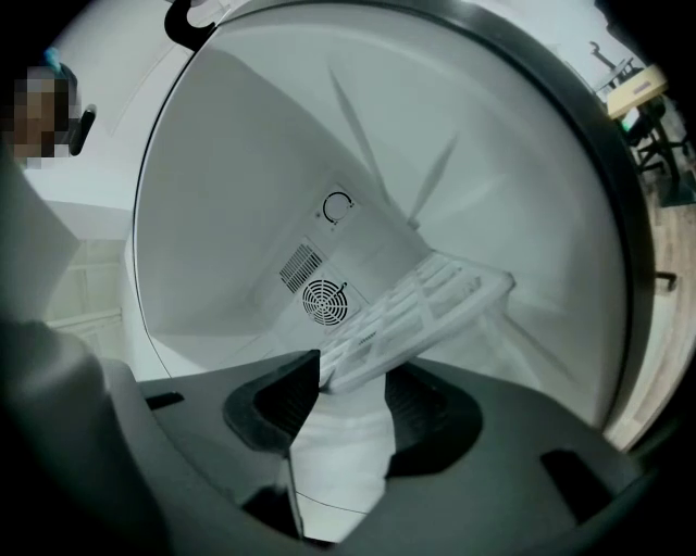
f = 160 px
**Determine whether the spot at pixel 268,312 is positioned at a distance of less than 500 mm from the camera. Answer yes or no.**
yes

**More than 530 mm between the camera and the spot at pixel 380,269? Answer yes or no.**
no

**The spot at pixel 241,357 nearer to the lens than the spot at pixel 299,365? Answer yes or no.**
no

**which of the spot at pixel 297,202 and the spot at pixel 231,294 does the camera see from farther away**
the spot at pixel 231,294

**The spot at pixel 326,214 is how far from the camera in mm? No need to be exact.**
about 228 mm

**need distance the spot at pixel 268,312 to the spot at pixel 299,365
I need it in mm. No need to be exact.**
about 271 mm

